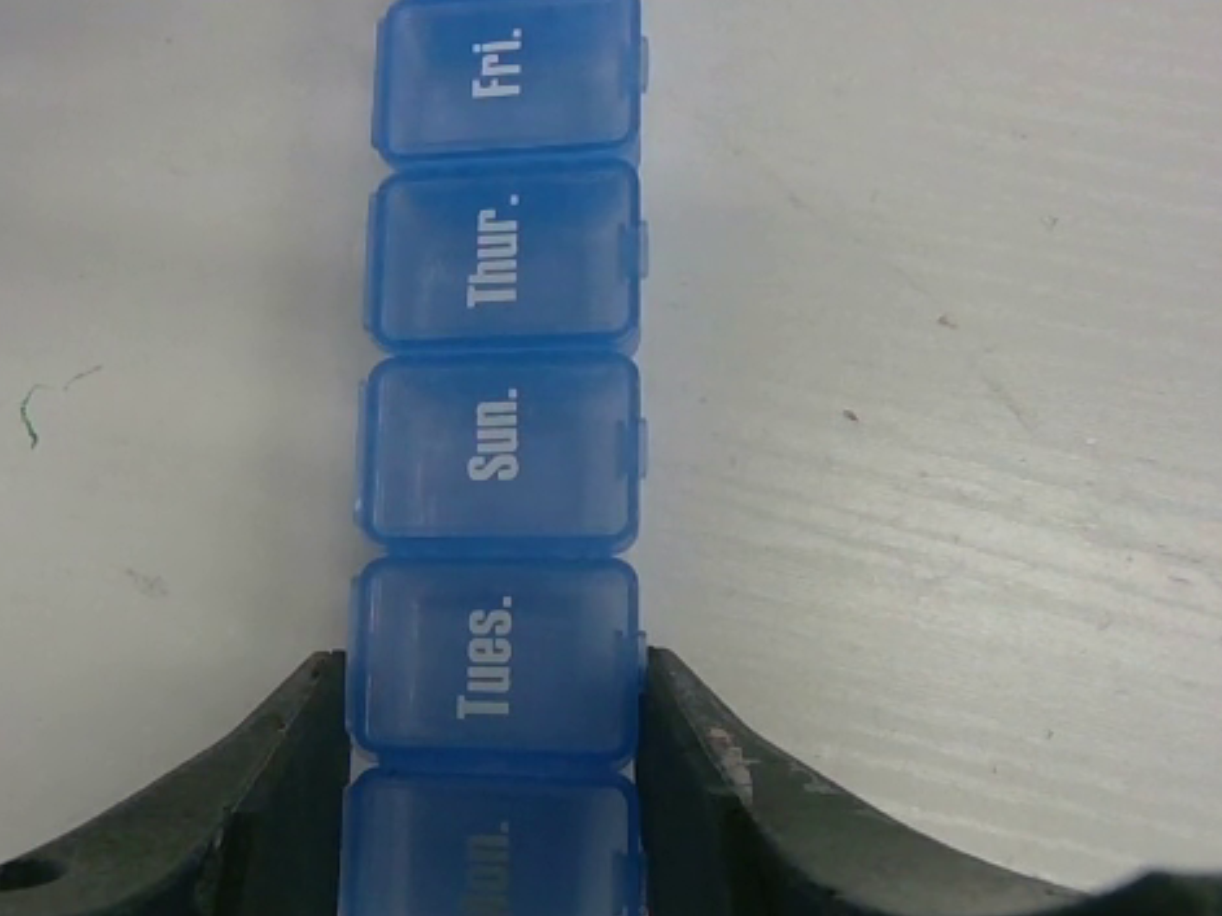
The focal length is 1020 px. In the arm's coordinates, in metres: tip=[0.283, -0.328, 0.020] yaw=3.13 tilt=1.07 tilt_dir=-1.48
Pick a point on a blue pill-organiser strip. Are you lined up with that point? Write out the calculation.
Blue pill-organiser strip: at (478, 880)
Going straight down, the gripper lands at: (492, 671)
Error right in the picture ≈ 0.000 m
Error up in the picture ≈ -0.028 m
Picture right, in the arm's axes = (cos(yaw), sin(yaw)) = (cos(3.13), sin(3.13)) = (-1.000, 0.012)
Picture up, in the arm's axes = (-sin(yaw), cos(yaw)) = (-0.012, -1.000)
Move = error right · picture right + error up · picture up = 0.000 · (-1.000, 0.012) + (-0.028) · (-0.012, -1.000) = (0.000, 0.028) m
New position = tip + move = (0.283, -0.328) + (0.000, 0.028) = (0.283, -0.300) m
Length of the move = √(0.000² + 0.028²) = 0.028 m
Lined up (within 0.02 m)? 0.028 ≥ 0.02, so no
